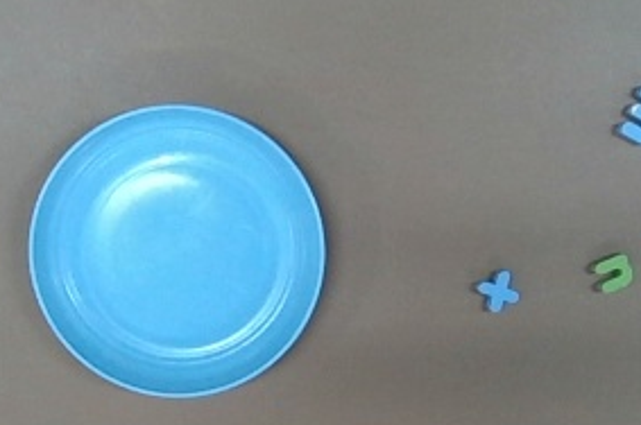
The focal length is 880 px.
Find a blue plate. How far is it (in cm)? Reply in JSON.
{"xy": [180, 252], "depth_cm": 61.2}
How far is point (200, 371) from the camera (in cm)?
61.2
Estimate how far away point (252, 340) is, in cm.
61.4
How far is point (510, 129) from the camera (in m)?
0.606
